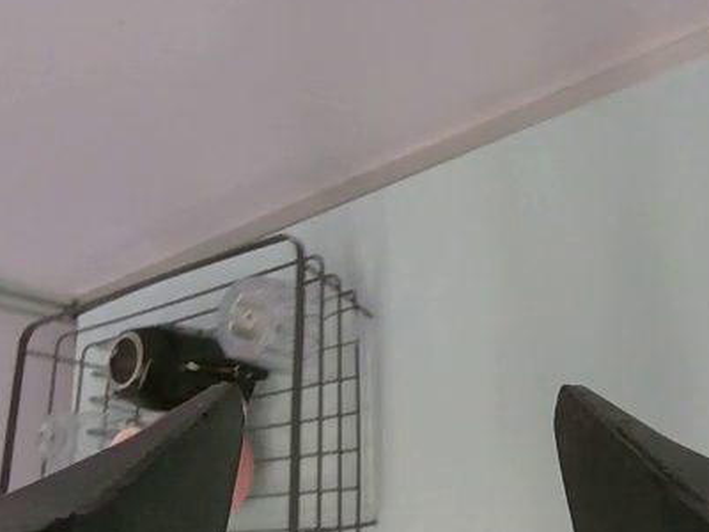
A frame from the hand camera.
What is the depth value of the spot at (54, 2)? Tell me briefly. The camera sees the spot at (54, 2) at a depth of 466 mm.
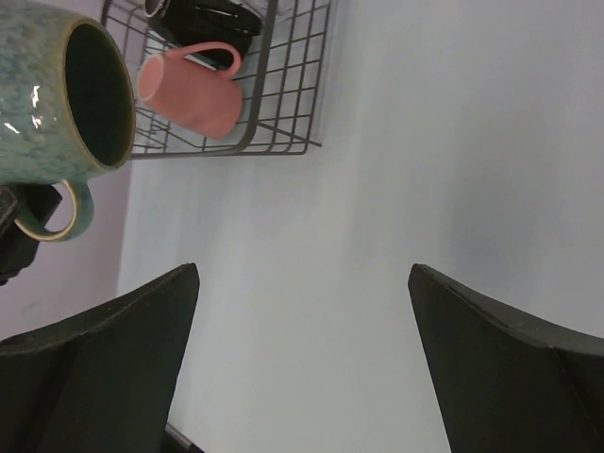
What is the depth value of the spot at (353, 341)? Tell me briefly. The camera sees the spot at (353, 341) at a depth of 355 mm.
